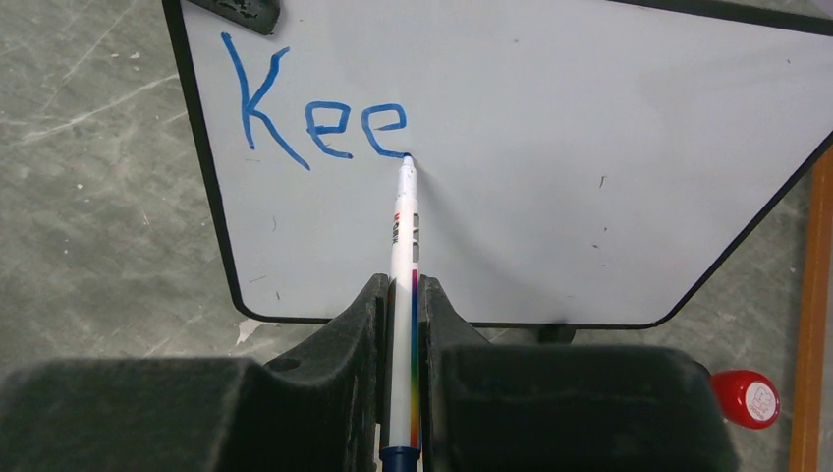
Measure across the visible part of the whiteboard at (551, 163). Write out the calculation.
True size ≈ 29.8 cm
Edges: (201, 163), (808, 163)
Size in pixels = 808 − 201 = 607 px
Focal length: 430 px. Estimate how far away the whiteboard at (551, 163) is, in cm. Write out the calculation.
Distance = focal length × true size ÷ size in pixels = 430 × 29.8 ÷ 607 = 21.1 cm
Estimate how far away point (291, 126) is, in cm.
18.2
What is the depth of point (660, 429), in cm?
3.1
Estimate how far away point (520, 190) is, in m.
0.215
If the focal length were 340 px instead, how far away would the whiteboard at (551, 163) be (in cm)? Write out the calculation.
Distance = focal length × true size ÷ size in pixels = 340 × 29.8 ÷ 607 = 16.7 cm
